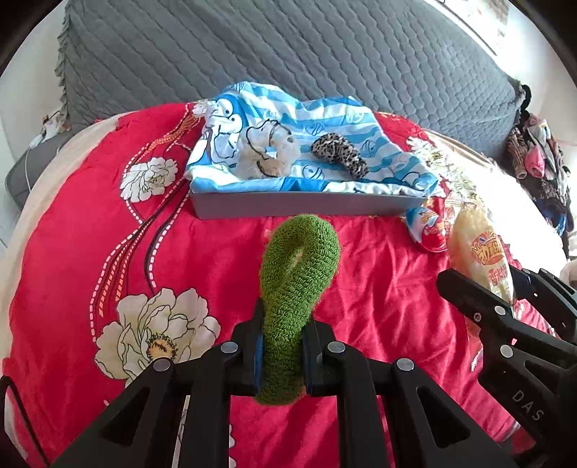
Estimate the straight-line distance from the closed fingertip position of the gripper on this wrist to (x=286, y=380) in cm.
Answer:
5.1

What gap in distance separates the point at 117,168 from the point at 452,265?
401 mm

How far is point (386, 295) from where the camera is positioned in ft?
0.668

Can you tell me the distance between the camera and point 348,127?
35.6 cm

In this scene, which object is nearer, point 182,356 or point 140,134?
point 182,356

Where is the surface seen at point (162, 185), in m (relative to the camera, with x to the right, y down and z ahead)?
(-0.161, -0.081, 0.253)

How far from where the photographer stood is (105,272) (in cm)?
17.3

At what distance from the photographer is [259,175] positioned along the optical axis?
0.805 ft

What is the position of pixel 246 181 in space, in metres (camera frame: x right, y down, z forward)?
(-0.038, -0.065, 0.212)

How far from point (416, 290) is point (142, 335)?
0.275 m

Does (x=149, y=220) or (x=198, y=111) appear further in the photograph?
(x=198, y=111)

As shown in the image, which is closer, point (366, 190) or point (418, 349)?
point (418, 349)

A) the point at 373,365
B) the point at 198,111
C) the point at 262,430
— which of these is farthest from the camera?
the point at 198,111

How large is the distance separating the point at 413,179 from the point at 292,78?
47.2 centimetres

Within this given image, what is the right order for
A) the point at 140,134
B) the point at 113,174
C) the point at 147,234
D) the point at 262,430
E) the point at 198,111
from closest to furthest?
1. the point at 262,430
2. the point at 147,234
3. the point at 113,174
4. the point at 140,134
5. the point at 198,111

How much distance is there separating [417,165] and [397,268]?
0.495ft

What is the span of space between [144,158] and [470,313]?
0.400m

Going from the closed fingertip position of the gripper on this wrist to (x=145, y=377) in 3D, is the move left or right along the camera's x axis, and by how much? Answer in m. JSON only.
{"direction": "left", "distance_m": 0.048}

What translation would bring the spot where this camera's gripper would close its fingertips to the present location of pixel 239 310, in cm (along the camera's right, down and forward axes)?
(-3.9, 2.1, 5.6)

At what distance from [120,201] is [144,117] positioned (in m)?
0.266

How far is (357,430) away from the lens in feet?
0.136

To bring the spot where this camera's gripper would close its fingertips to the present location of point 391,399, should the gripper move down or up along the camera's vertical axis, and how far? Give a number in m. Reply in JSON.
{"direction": "down", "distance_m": 0.019}

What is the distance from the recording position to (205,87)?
459mm

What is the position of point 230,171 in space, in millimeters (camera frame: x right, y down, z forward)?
(-69, -95, 264)

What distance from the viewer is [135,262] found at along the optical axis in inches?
7.49

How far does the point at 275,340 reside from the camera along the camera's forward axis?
0.284ft

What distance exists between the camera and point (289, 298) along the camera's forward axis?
0.301 feet
